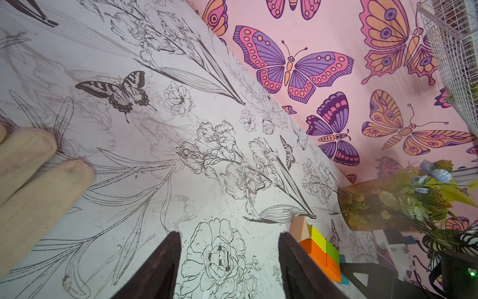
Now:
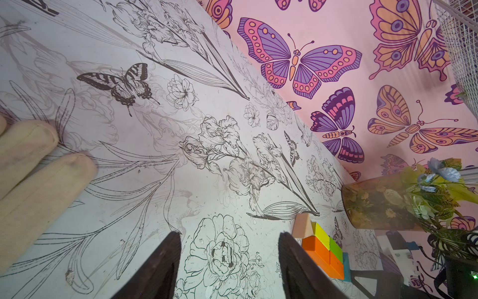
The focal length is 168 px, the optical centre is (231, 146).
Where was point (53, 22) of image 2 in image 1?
[53, 32]
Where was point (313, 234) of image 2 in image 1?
[309, 237]
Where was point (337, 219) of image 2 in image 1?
[334, 222]
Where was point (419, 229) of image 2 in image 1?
[414, 230]
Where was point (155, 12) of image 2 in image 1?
[152, 22]
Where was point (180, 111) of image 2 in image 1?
[177, 117]
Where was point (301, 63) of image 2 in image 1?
[295, 68]
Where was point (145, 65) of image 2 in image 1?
[142, 73]
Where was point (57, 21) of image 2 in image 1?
[56, 32]
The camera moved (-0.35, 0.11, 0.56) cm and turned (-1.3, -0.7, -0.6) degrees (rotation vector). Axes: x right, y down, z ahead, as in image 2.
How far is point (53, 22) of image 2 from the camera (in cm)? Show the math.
Same point in image 1: (53, 32)
Lens distortion: small, but non-square pixels can throw off triangulation
Depth by eye ≈ 20.0 cm
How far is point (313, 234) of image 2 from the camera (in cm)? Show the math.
Same point in image 1: (309, 237)
Lens distortion: small, but non-square pixels can throw off triangulation
Depth by eye ≈ 35.0 cm
